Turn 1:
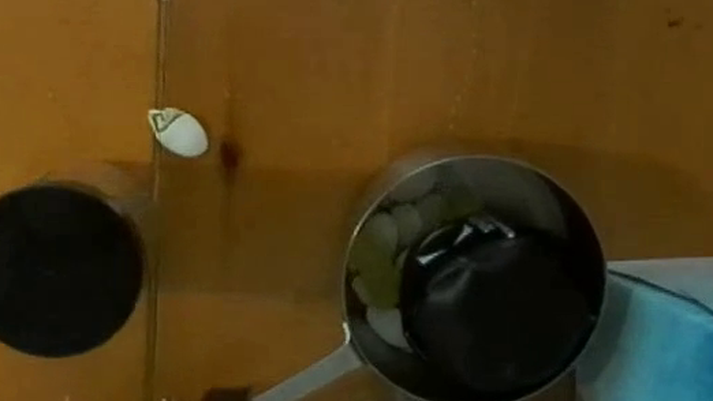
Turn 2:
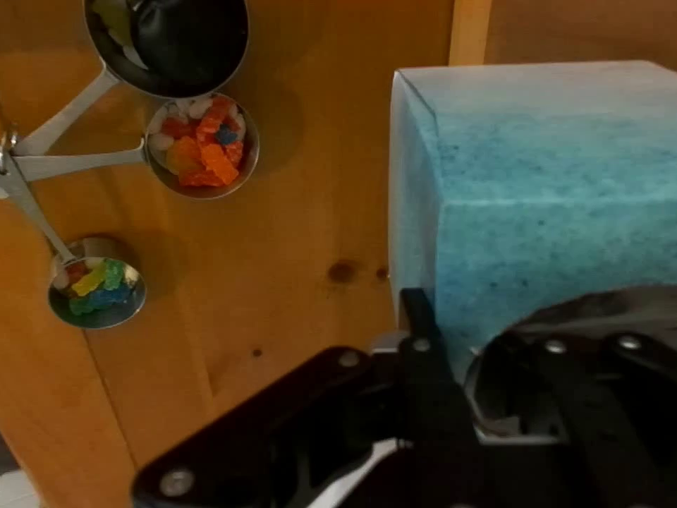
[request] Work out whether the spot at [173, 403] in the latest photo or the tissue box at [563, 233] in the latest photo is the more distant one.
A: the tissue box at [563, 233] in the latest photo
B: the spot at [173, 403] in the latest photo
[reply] B
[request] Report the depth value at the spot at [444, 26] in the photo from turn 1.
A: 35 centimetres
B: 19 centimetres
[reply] A
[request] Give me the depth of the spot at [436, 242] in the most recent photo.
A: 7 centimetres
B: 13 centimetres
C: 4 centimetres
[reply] B
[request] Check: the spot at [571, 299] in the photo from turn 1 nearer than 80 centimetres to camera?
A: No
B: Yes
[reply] B
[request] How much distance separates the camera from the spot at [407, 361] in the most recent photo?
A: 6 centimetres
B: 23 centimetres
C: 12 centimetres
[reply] C
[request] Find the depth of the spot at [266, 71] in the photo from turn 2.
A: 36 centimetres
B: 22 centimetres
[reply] A
